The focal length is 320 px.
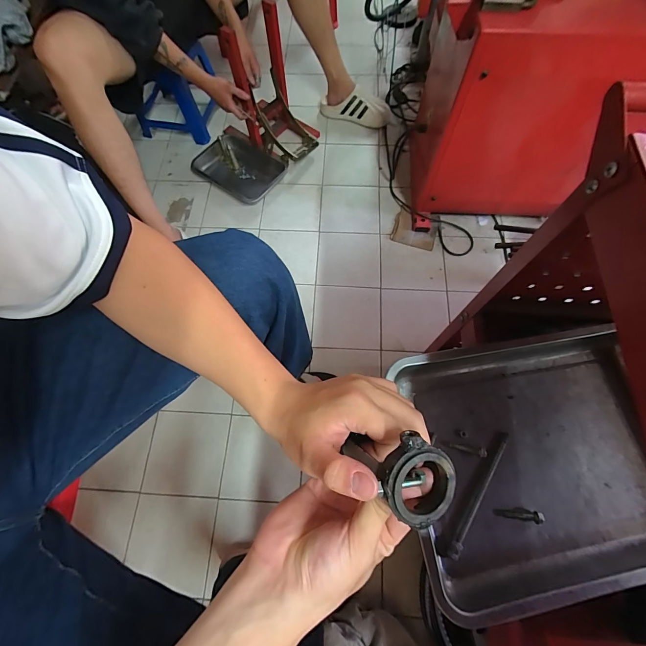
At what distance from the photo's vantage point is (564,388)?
460 mm

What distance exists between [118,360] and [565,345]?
0.600m

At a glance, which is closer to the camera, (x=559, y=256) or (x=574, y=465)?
(x=559, y=256)

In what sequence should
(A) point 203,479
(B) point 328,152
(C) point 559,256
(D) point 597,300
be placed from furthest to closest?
(B) point 328,152 → (A) point 203,479 → (D) point 597,300 → (C) point 559,256

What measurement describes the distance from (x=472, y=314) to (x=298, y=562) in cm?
41.7

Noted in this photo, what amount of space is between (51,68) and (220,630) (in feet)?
3.101

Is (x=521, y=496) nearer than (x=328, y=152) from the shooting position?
Yes

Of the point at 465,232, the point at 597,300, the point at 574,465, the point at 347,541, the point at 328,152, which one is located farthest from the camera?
the point at 328,152

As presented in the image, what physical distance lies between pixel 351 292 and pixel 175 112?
0.985 m

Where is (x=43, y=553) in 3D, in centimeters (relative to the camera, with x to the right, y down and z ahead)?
(-30.0, 24.7, 34.4)

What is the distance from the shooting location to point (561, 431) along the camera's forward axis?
1.448 ft

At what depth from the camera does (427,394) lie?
453 mm

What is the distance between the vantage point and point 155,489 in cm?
79.5

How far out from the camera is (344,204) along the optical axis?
1080mm

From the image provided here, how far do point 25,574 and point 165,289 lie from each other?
323 millimetres

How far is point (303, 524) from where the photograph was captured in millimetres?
241

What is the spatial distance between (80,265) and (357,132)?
116.6 cm

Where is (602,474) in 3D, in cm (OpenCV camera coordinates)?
(36.7, 19.9, 42.1)

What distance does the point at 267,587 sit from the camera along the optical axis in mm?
216

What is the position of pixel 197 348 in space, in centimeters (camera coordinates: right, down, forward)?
(-11.4, 2.3, 29.0)

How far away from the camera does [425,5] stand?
1.099 m

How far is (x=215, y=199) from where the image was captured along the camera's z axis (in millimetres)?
1070

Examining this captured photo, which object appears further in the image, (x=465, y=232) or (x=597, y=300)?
(x=465, y=232)
